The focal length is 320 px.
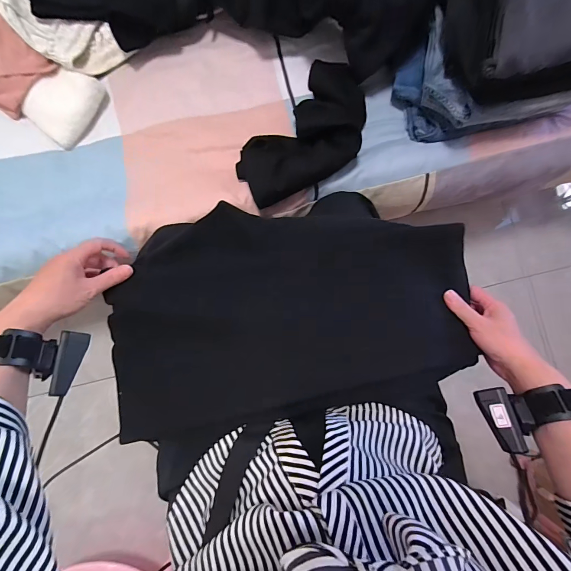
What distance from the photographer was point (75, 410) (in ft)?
2.922

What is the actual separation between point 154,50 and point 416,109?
19.83 inches

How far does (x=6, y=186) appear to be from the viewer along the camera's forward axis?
1.785ft

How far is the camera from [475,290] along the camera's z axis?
44.3 centimetres

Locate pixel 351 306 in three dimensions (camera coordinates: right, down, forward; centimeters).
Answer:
(9.2, 2.9, 45.3)

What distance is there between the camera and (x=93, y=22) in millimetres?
574

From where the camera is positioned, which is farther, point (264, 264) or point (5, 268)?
point (5, 268)

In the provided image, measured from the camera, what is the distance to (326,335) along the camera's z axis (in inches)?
17.83

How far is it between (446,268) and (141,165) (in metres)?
0.536

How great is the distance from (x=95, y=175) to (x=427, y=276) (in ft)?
1.903

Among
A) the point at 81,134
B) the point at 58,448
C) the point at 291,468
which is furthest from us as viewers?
the point at 58,448

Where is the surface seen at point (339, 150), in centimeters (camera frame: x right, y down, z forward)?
(8.8, -22.1, 53.2)

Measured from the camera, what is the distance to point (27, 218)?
54.0 cm

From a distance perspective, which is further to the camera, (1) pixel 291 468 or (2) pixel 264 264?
(2) pixel 264 264

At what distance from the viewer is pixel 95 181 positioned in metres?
0.574

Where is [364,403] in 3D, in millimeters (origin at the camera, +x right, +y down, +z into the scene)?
(95, 144, 391)

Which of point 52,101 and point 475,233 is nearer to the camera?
point 52,101

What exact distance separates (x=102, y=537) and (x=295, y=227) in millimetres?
948

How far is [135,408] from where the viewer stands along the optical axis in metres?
0.396

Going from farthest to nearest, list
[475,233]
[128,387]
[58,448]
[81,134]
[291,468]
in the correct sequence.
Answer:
[475,233], [58,448], [81,134], [128,387], [291,468]

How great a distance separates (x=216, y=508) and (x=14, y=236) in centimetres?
52.9

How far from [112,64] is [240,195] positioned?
1.158 feet

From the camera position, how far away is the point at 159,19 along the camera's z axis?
58.3cm
